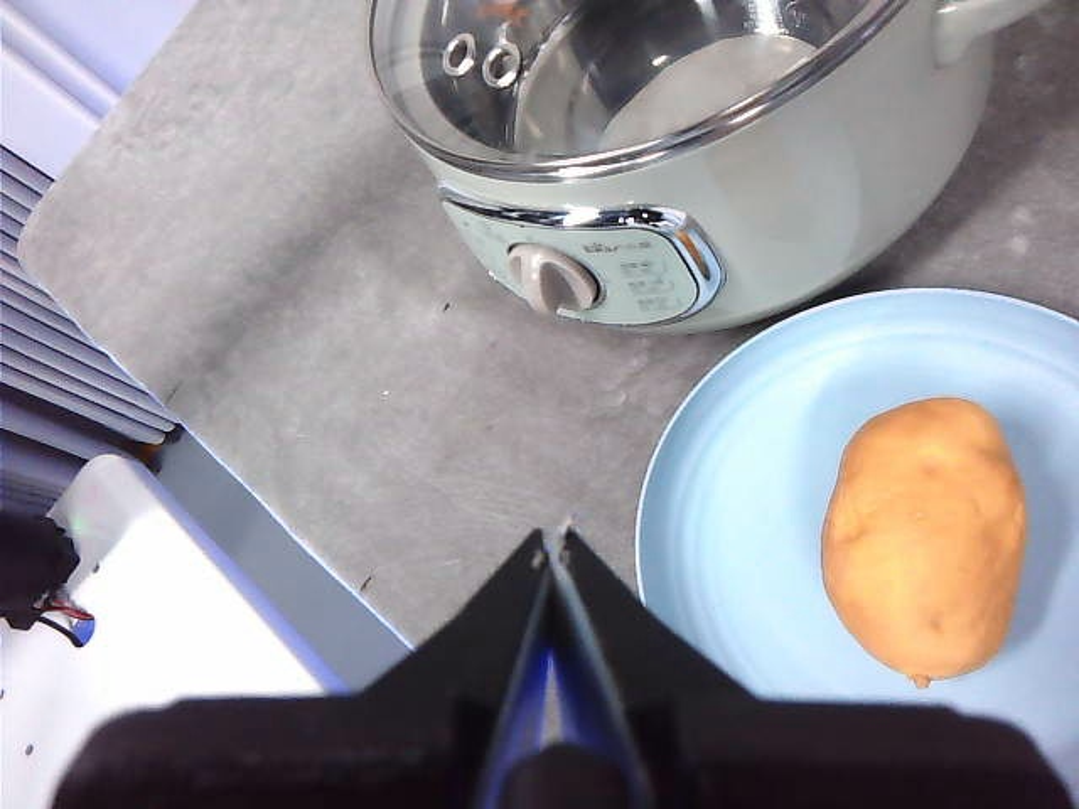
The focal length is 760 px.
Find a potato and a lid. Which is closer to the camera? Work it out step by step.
Potato: at (928, 513), depth ≈ 24.1 cm
Lid: at (526, 88), depth ≈ 39.0 cm
Depths: 24.1 < 39.0
Closer to the camera: potato
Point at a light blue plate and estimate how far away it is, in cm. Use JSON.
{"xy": [744, 467], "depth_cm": 32.7}
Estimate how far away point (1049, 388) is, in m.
0.289
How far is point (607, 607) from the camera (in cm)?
10.0
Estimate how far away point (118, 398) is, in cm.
148.8
